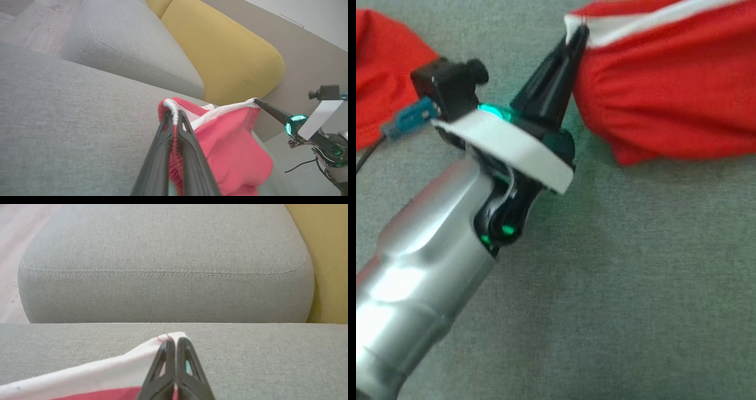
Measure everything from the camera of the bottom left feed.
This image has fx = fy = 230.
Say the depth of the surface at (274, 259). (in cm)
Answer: 38.9
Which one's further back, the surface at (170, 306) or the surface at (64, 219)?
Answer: surface at (64, 219)
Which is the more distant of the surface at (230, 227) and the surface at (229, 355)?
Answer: surface at (230, 227)
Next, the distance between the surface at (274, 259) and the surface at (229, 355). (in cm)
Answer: 23.3
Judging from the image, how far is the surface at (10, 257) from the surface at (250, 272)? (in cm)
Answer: 113.8
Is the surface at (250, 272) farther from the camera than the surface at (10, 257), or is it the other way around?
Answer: surface at (10, 257)
